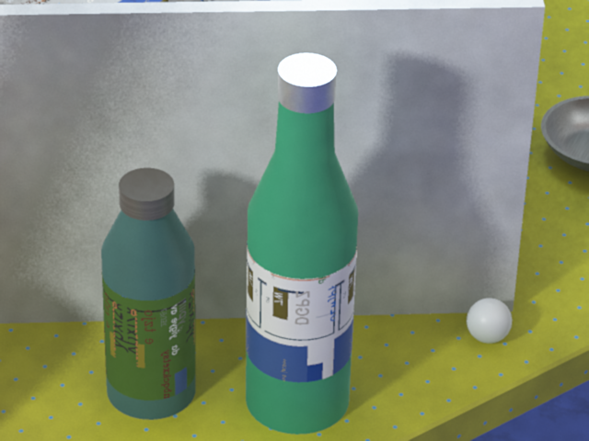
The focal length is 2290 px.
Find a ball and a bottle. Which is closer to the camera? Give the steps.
Ball: at (489, 321), depth ≈ 135.2 cm
Bottle: at (301, 262), depth ≈ 122.6 cm
Compare the depths: 122.6 < 135.2
Closer to the camera: bottle
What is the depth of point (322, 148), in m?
1.201
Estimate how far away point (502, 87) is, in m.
1.289
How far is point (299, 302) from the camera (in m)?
1.244
